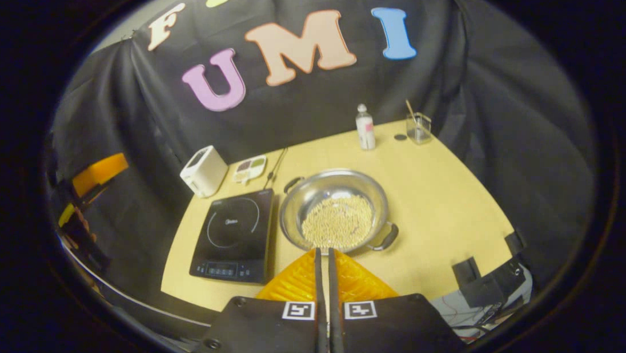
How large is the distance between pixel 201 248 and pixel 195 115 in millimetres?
620

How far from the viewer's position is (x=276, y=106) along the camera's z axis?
69.7 cm

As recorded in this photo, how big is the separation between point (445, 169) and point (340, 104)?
50.3 centimetres

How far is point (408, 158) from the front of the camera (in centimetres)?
58.7

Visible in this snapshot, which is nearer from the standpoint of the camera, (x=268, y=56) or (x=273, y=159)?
(x=268, y=56)

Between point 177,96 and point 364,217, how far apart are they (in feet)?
2.95

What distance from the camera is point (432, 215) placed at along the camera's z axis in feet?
1.30

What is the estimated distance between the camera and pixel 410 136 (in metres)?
0.66

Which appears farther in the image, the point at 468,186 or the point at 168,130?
the point at 168,130

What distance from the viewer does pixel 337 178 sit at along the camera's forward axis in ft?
1.72

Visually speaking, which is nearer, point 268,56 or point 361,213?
point 361,213

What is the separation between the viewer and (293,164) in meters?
0.75

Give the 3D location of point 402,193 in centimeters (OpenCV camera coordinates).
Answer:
(25.9, 5.7, 48.2)

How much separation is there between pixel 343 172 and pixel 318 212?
149 mm

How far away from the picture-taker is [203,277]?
1.211 ft

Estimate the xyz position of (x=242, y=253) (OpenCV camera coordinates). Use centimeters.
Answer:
(-18.5, 22.5, 41.2)

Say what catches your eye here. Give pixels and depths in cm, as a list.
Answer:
- white toaster [203,170]: 67.7 cm
- black induction cooktop [235,231]: 47.9 cm
- wooden table [440,206]: 40.4 cm
- small bottle [364,127]: 61.0 cm
- stick [410,109]: 67.6 cm
- steel pot [334,190]: 53.6 cm

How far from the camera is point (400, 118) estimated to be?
2.504 ft
